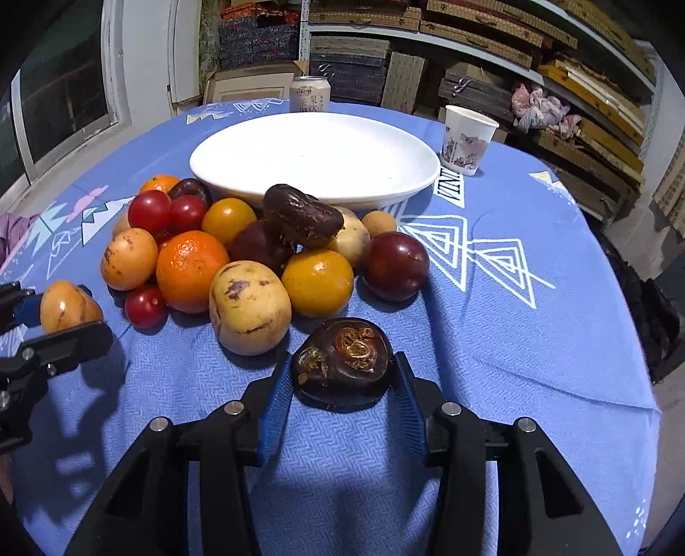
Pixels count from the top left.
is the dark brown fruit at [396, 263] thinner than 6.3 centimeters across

Yes.

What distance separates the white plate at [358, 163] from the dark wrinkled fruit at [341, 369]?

Roughly 23.8 centimeters.

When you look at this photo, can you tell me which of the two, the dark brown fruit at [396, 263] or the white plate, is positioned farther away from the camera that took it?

The white plate.

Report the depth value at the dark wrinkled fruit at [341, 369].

Roughly 10.4 centimeters.

